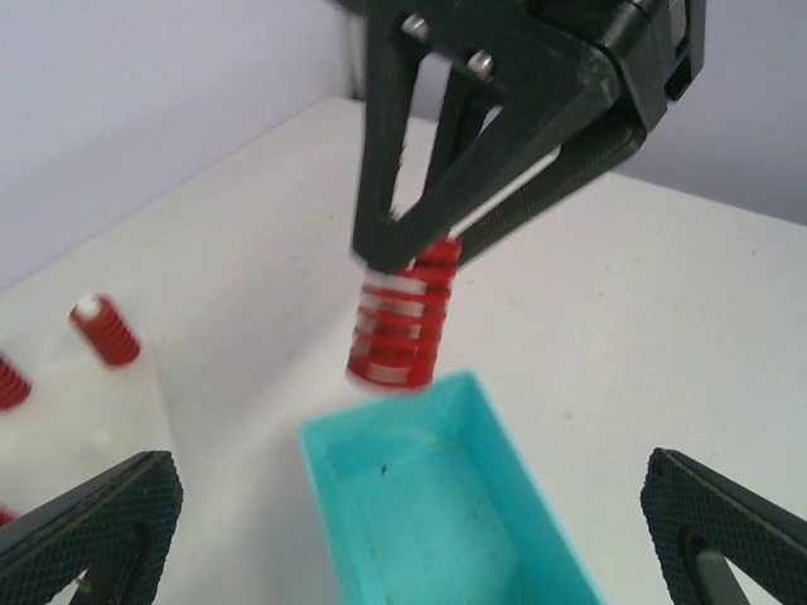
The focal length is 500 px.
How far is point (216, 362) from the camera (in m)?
0.391
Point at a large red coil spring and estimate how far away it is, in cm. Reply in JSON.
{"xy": [405, 305], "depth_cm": 13.1}
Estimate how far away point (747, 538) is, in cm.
6.5
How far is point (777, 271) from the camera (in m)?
0.434
